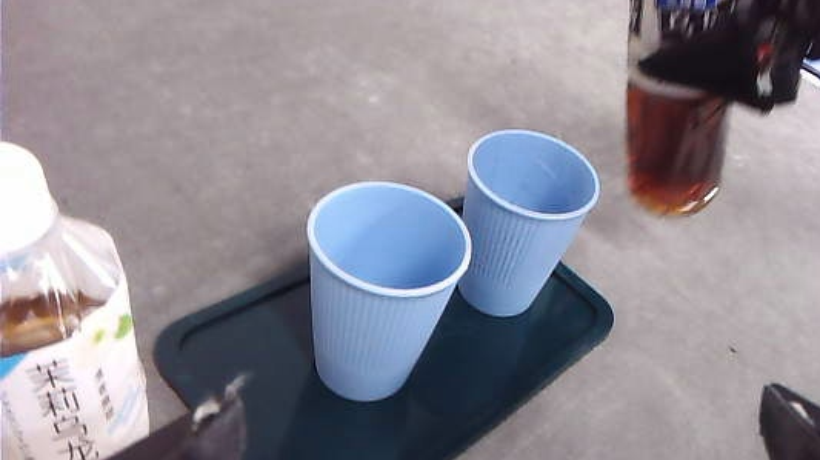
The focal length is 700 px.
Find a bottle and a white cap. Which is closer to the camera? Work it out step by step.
Bottle: at (73, 385), depth ≈ 21.9 cm
White cap: at (28, 210), depth ≈ 19.4 cm
Depths: 19.4 < 21.9
Closer to the camera: white cap
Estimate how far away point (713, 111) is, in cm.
44.9
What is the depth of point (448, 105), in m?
0.666
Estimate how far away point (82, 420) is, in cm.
23.1
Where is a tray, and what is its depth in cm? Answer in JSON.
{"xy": [330, 459], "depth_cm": 38.0}
